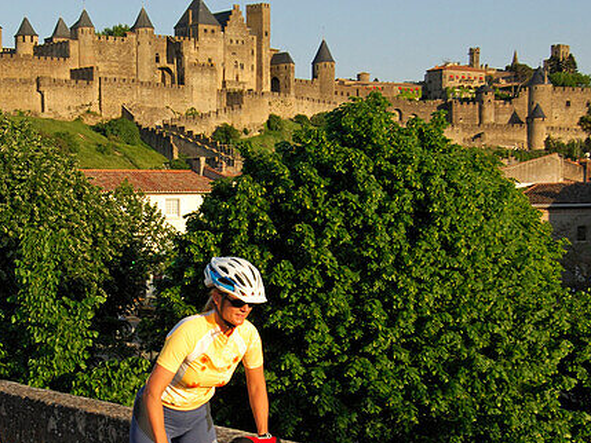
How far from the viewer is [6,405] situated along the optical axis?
402 inches

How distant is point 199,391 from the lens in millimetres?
5468

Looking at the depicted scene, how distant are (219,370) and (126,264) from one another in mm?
30604

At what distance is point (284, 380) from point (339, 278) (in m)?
2.57

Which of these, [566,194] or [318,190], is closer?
[318,190]

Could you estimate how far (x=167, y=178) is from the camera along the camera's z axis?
238ft

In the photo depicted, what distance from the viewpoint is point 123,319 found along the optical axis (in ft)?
113

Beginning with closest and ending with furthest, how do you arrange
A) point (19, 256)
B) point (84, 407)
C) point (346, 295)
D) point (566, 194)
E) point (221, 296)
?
point (221, 296)
point (84, 407)
point (346, 295)
point (19, 256)
point (566, 194)

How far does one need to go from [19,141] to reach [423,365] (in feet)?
60.0

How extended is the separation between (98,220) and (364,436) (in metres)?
15.5

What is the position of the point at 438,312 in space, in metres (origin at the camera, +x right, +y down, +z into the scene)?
(2.97, 1.94, 24.77)

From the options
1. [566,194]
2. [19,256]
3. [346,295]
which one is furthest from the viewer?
[566,194]

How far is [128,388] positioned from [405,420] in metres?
6.75

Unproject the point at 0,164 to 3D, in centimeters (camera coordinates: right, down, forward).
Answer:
(-926, -182, 3596)

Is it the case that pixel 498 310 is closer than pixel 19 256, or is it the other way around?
pixel 498 310

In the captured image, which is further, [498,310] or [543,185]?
[543,185]

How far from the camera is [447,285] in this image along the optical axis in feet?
81.7

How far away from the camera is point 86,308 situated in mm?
20888

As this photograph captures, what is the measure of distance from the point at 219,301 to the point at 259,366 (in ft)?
1.32

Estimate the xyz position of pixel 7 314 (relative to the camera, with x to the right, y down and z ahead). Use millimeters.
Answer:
(-5983, 1918, 23621)

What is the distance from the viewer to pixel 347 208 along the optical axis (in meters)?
25.4

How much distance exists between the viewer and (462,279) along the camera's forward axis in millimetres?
25201

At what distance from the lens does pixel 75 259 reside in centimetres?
3193
